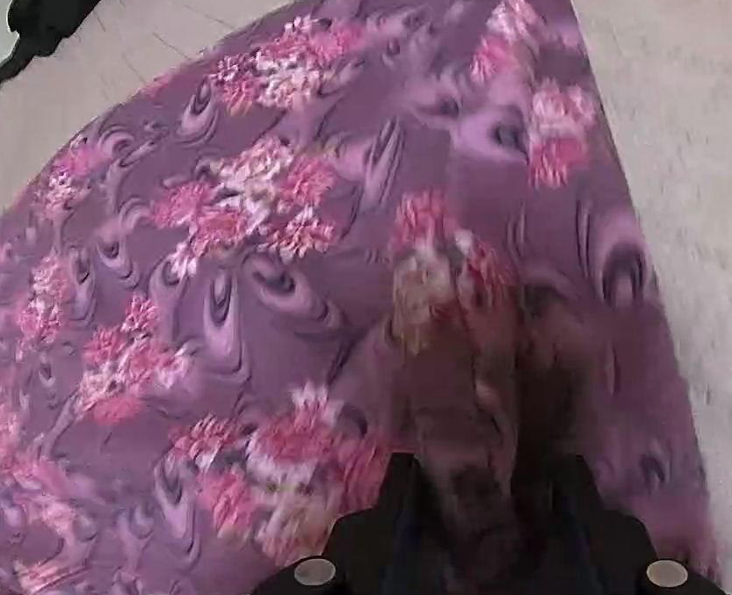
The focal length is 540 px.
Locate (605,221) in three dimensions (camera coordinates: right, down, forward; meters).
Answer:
(0.062, -0.021, 0.131)

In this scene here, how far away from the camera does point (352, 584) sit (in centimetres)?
7.6

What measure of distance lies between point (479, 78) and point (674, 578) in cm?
14.9

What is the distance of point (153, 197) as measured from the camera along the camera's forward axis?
0.22 m

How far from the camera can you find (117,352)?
0.20m

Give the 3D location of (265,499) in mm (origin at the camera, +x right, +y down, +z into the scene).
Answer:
(-31, 58, 149)

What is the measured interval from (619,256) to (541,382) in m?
0.04

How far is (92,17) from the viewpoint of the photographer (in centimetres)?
58.0

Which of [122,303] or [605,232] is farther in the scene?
[122,303]

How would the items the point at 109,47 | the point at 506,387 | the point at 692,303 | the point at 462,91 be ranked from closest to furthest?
the point at 506,387 < the point at 692,303 < the point at 462,91 < the point at 109,47

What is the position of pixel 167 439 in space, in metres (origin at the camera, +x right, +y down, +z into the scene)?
(-0.071, 0.047, 0.174)

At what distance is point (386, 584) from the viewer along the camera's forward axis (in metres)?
0.08

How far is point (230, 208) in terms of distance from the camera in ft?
0.63

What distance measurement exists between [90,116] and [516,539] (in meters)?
0.49

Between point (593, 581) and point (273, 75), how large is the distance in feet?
0.69

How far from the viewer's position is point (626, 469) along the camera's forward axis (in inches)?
4.39

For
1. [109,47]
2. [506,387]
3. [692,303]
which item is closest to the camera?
[506,387]

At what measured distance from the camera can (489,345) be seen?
0.12 metres

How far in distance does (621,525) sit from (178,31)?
463mm

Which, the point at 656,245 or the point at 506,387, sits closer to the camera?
the point at 506,387

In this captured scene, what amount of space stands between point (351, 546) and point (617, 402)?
0.07 m

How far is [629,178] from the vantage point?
160 mm

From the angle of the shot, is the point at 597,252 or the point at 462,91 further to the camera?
the point at 462,91
